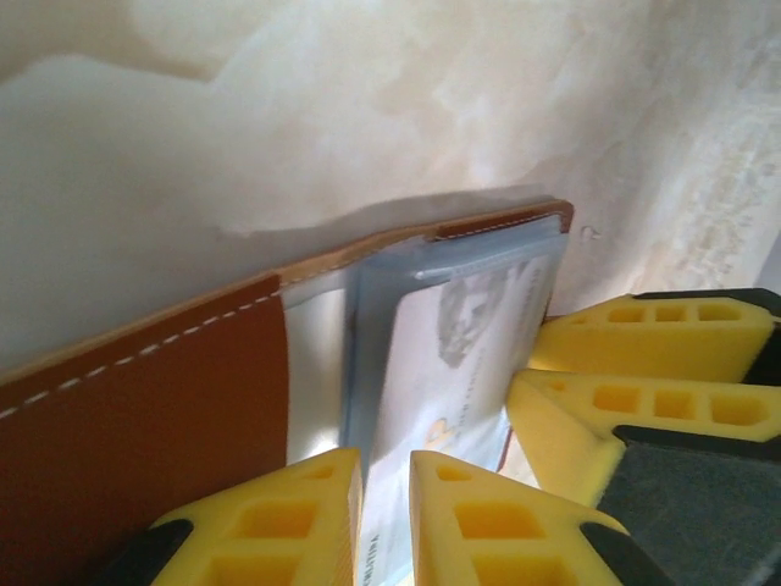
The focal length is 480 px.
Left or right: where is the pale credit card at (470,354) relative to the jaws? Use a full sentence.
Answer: Relative to my fingers, the pale credit card at (470,354) is on my right.
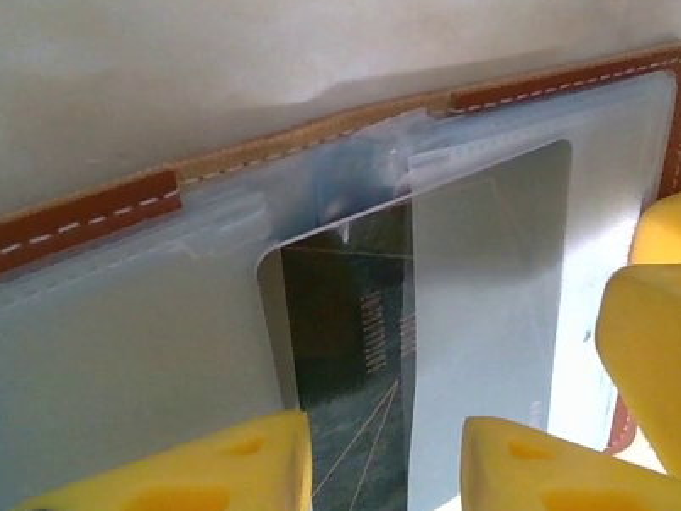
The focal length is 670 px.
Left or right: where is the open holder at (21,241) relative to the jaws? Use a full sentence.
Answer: Relative to my fingers, the open holder at (21,241) is on my left.
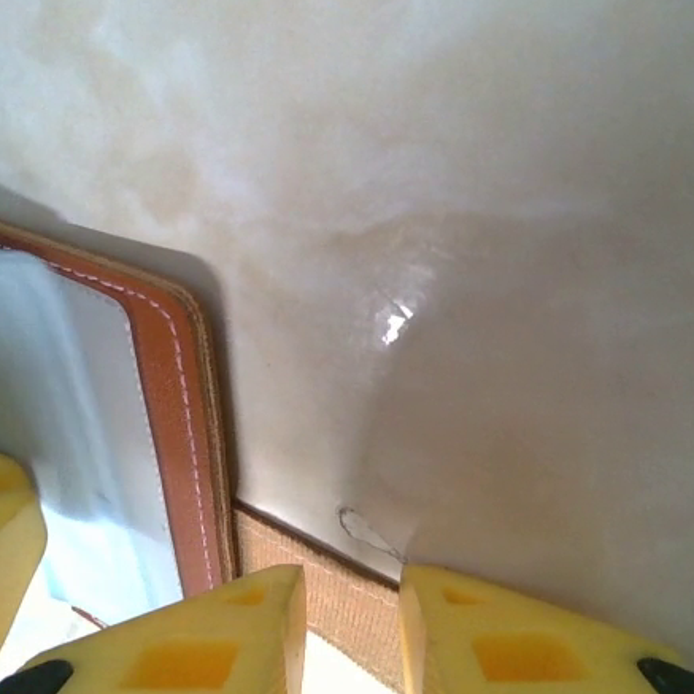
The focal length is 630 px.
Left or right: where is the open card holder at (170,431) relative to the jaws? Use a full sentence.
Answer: Relative to my fingers, the open card holder at (170,431) is on my left.
